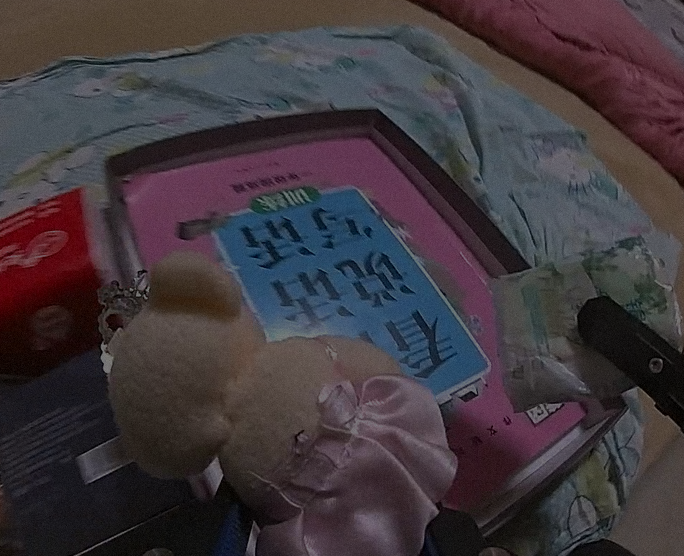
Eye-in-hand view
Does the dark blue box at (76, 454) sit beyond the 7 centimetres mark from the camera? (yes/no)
yes
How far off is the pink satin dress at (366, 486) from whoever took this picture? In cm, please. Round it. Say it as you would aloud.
eight centimetres
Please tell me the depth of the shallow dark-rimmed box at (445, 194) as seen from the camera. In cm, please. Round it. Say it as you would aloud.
thirty-two centimetres
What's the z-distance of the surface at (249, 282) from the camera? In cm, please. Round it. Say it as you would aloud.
twenty-five centimetres
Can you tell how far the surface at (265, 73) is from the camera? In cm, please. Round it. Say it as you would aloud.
forty-five centimetres
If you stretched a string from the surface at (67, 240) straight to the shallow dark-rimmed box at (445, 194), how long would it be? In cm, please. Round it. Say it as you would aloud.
twenty-six centimetres
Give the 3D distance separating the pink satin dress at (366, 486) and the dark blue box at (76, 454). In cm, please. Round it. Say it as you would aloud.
eleven centimetres
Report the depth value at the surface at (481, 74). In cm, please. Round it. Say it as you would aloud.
fifty-two centimetres
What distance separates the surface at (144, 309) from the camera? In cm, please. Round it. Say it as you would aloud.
nine centimetres
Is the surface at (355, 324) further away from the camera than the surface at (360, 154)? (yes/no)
no
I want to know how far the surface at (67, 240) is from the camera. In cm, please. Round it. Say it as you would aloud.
fifteen centimetres
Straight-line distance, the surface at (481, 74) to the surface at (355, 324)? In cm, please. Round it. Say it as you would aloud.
forty-five centimetres
